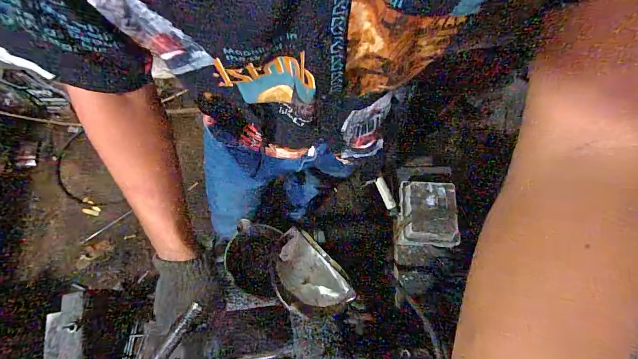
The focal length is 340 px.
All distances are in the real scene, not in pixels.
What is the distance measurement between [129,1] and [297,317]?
18.73 inches

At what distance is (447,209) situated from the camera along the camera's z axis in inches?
25.63

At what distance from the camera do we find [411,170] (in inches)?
26.49

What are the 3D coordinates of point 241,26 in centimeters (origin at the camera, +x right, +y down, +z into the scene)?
(-6.1, -12.2, 27.4)

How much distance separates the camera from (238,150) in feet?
1.88

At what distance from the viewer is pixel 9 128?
4.298 ft

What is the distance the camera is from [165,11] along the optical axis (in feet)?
0.85

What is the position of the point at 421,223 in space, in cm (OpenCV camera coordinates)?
(19.4, 8.4, 65.1)

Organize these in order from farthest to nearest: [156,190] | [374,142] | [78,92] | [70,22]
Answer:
[374,142] > [156,190] > [78,92] > [70,22]

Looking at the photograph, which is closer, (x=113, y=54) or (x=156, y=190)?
(x=113, y=54)

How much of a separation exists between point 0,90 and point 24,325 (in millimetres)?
871

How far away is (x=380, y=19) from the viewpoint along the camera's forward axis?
0.25m

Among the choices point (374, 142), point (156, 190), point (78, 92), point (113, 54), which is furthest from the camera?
point (374, 142)

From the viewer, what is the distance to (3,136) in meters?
1.30

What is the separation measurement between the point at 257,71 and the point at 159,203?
0.629 ft

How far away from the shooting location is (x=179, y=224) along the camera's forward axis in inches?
16.41

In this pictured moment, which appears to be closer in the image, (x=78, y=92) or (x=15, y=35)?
(x=15, y=35)

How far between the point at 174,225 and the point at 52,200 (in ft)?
4.24

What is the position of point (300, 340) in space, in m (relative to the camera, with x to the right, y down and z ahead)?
(-0.029, 0.253, 0.540)

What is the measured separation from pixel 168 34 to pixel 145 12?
2.7 centimetres

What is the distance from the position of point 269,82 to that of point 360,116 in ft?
0.51

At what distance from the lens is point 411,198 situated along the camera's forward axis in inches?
26.17
